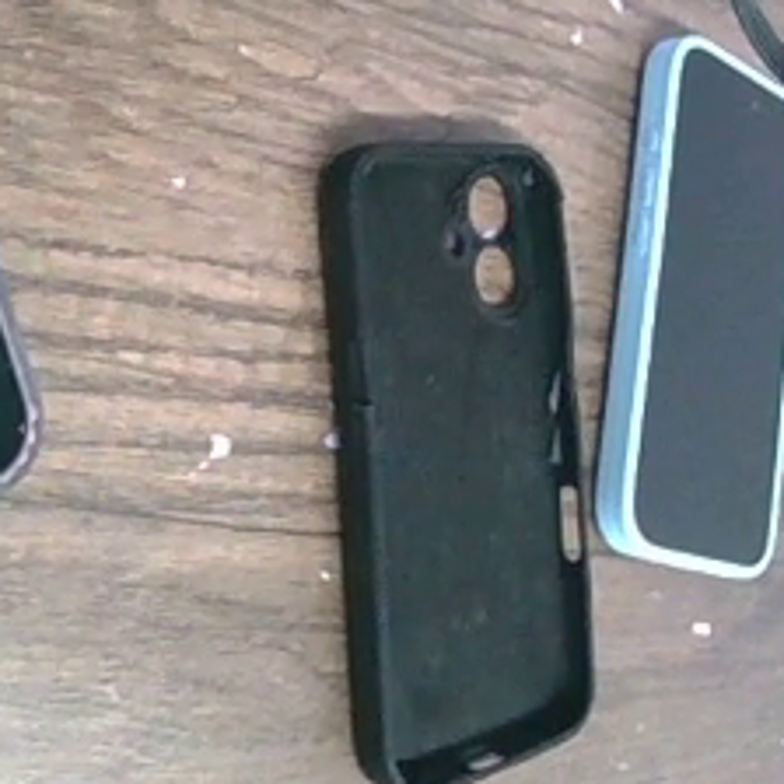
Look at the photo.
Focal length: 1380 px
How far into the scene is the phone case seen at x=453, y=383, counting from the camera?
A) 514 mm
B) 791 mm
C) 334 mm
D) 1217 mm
C
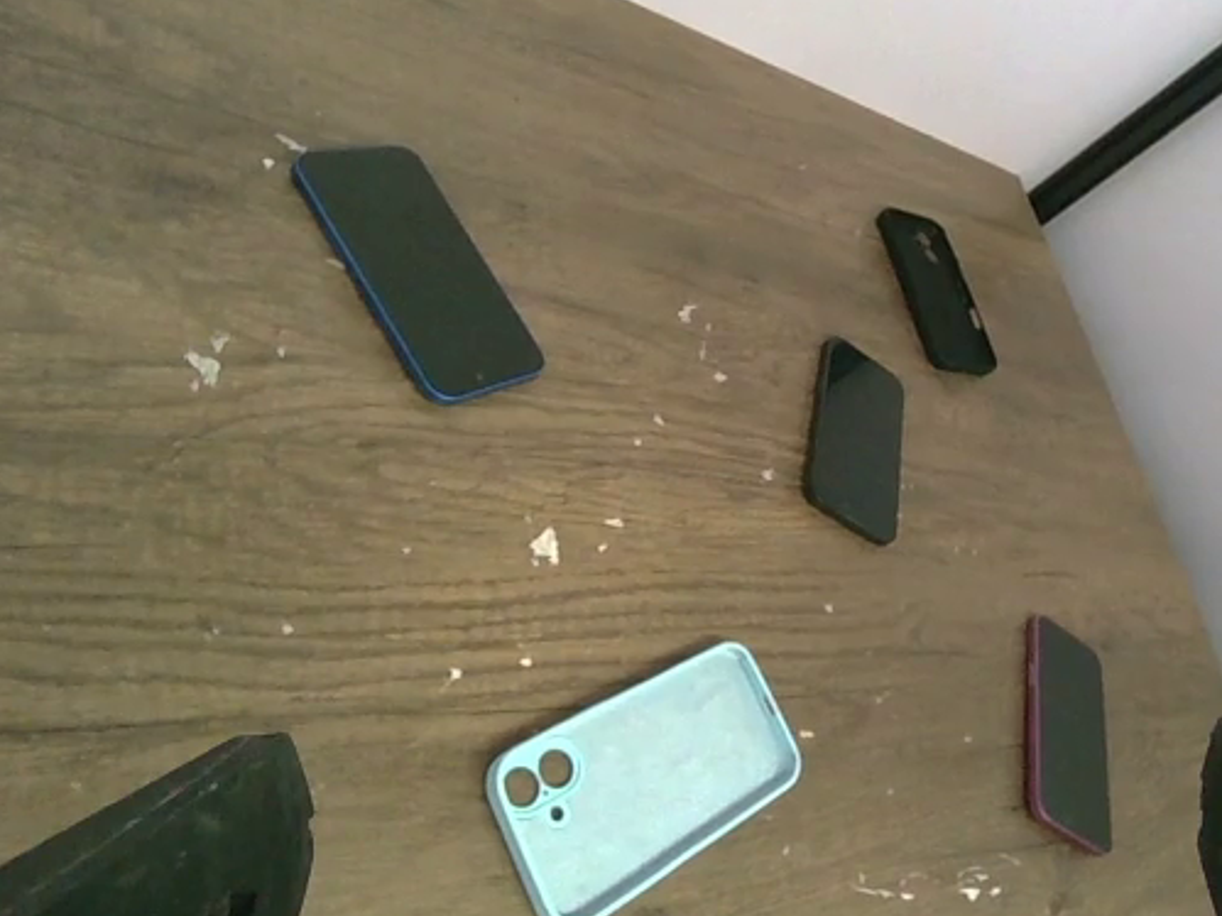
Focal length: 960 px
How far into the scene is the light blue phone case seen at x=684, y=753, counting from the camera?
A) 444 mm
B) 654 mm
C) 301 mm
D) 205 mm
A
